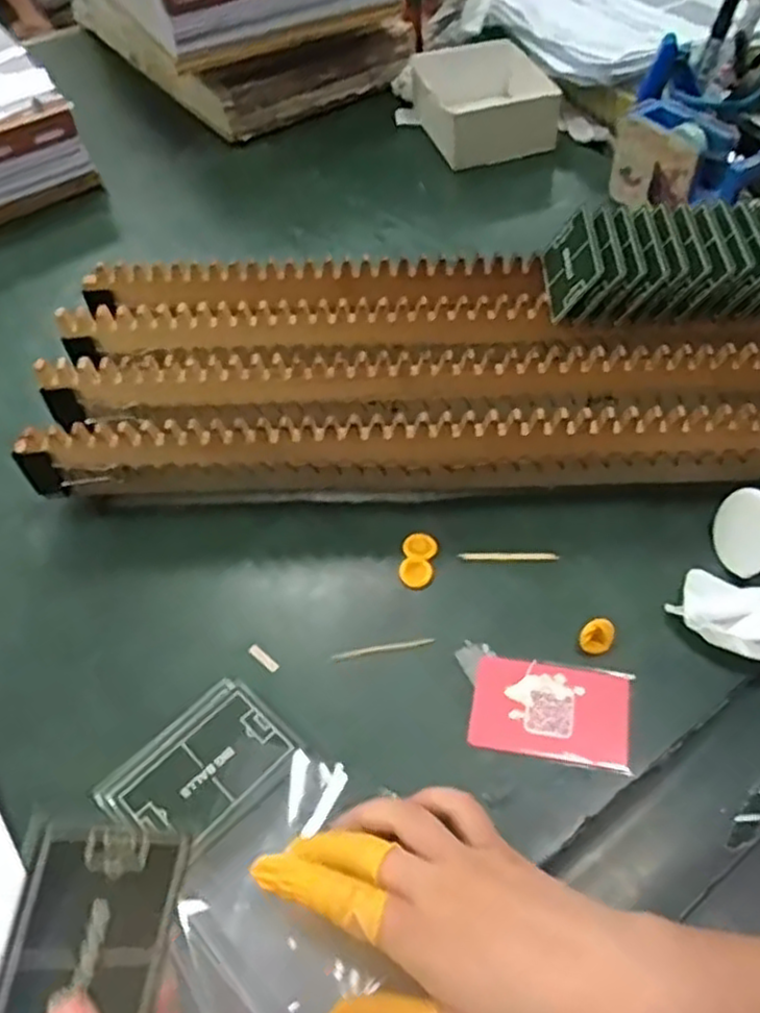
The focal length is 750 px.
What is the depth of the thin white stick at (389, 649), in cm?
44.9
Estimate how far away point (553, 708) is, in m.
0.42
